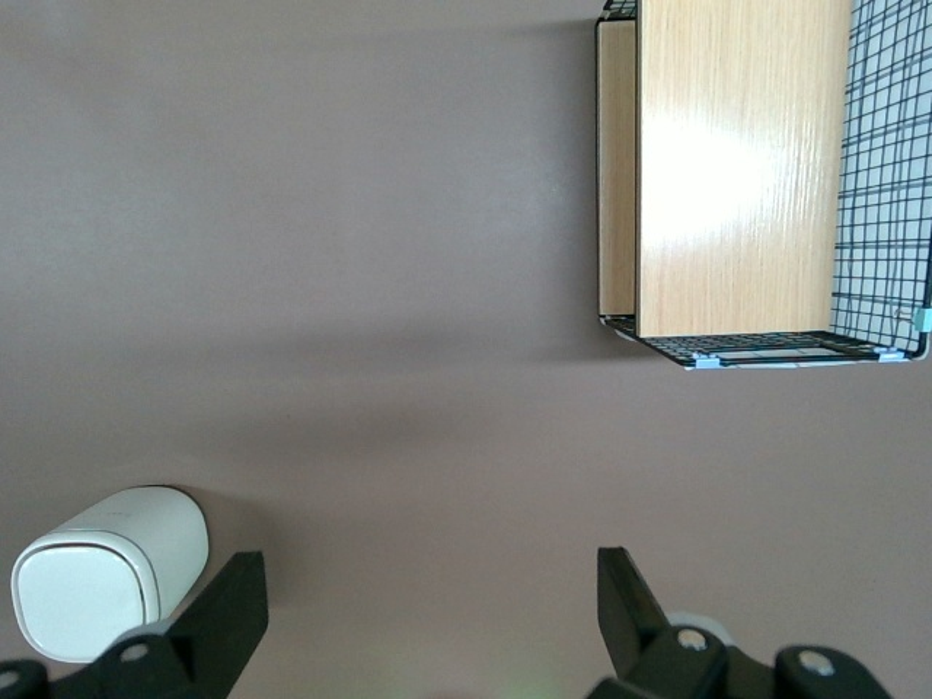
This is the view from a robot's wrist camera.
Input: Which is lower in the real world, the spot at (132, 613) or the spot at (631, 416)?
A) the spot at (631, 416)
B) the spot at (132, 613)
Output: A
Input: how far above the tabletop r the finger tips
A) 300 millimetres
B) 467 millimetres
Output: B
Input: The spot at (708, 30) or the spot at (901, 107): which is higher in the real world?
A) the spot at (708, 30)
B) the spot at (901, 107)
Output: B
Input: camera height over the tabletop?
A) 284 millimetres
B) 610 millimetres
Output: B
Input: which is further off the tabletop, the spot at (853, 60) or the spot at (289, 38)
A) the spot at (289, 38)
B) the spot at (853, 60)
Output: B
